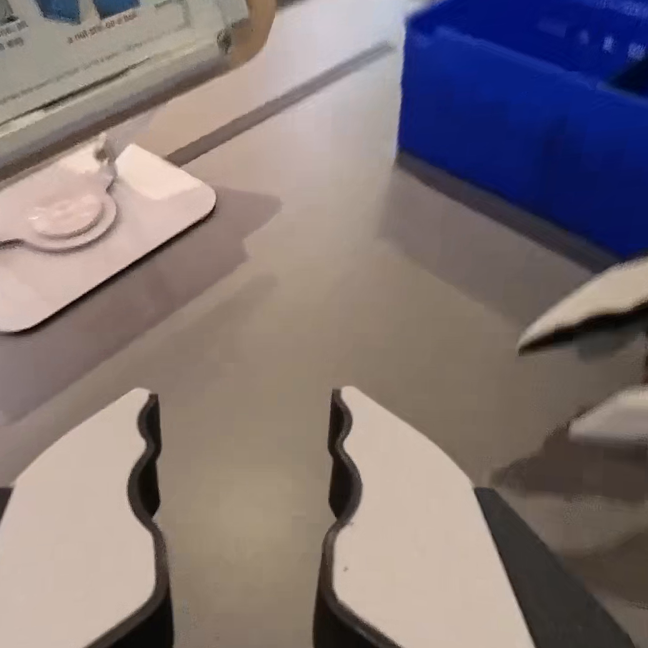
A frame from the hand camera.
Question: Looking at this photo, what's the depth of the white stand @ (65,245)? Answer in centimetres. Tell me briefly.
Answer: Depth: 40.4 cm.

Question: Is the spot at (588,458) in front of the spot at (54,218), as seen from the camera?
Answer: yes

Question: how far the spot at (183,363) from the white stand @ (65,245)
Answer in centimetres. Tell me briefly.
Answer: roughly 15.7 cm

Question: Measured from the camera, is the spot at (165,205) farther than the spot at (183,363)?
Answer: yes

Question: If you measured from the camera, would the spot at (545,124) or the spot at (488,17) be closer? Answer in a sentence.
Answer: The spot at (545,124) is closest.

